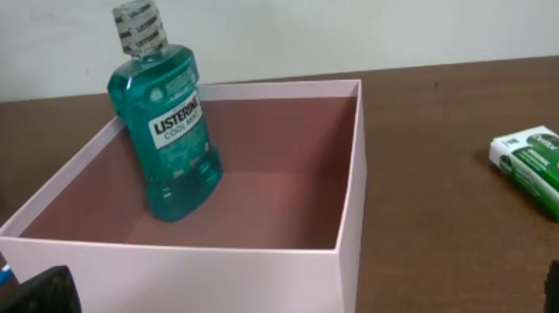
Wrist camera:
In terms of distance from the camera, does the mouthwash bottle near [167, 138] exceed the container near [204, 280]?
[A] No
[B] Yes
[B] Yes
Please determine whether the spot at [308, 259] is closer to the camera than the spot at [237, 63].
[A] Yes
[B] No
[A] Yes
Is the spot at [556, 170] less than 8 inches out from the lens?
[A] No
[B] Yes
[A] No
